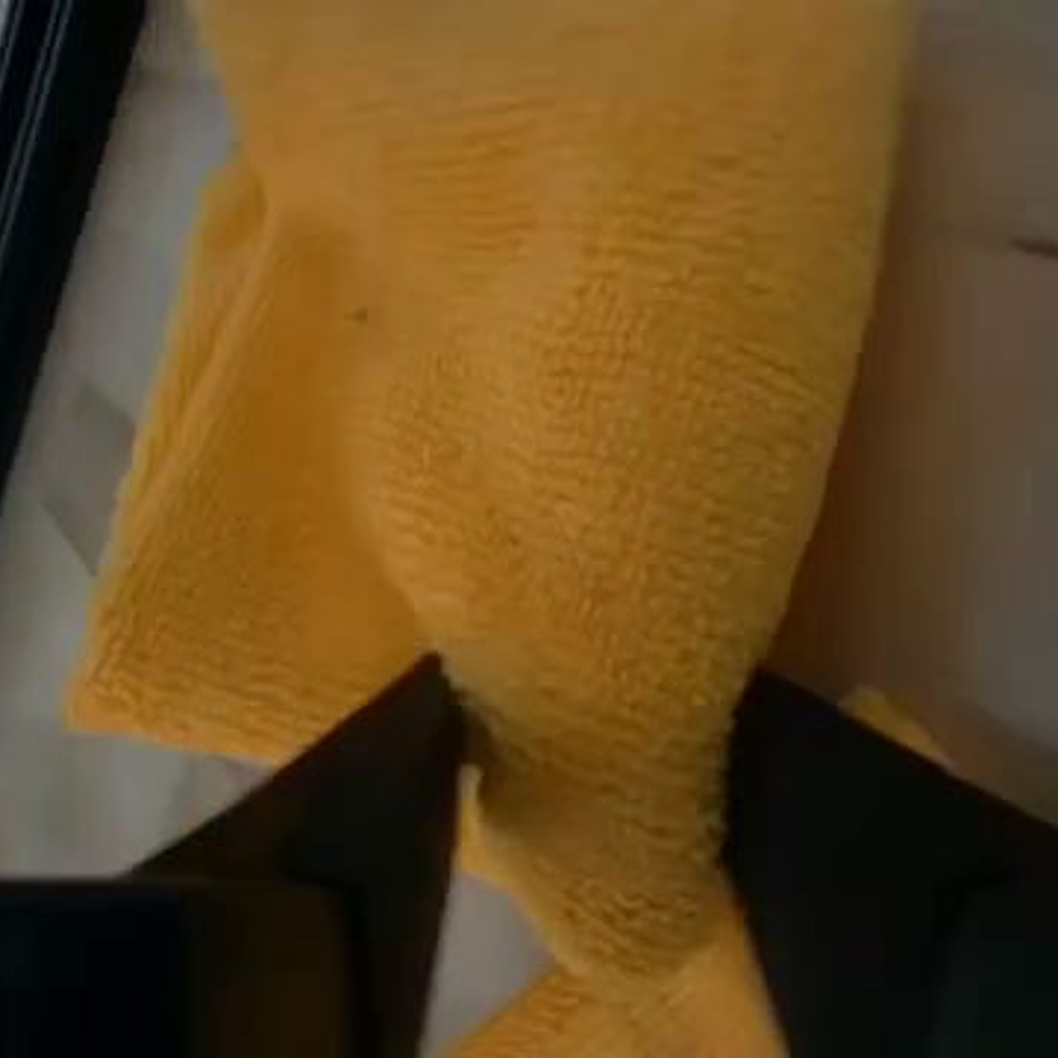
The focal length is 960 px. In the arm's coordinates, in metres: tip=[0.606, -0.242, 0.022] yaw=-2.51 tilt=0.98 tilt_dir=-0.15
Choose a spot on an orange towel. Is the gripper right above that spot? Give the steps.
Orange towel: pixel (603, 839)
Spot straight below the gripper: (603, 703)
Error right in the image ≈ 0.006 m
Error up in the image ≈ -0.014 m
Image right, in the arm's axes = (cos(yaw), sin(yaw)) = (cos(-2.51), sin(-2.51)) = (-0.807, -0.590)
Image up, in the arm's axes = (-sin(yaw), cos(yaw)) = (0.590, -0.807)
Move = error right × image right + error up × image up = 0.006 × (-0.807, -0.590) + (-0.014) × (0.590, -0.807) = (-0.013, 0.008) m
New position = tip + move = (0.606, -0.242) + (-0.013, 0.008) = (0.593, -0.234) m
Distance to move = √((-0.013)² + 0.008²) = 0.015 m
Lined up (within 0.02 m)? 0.015 < 0.02, so yes
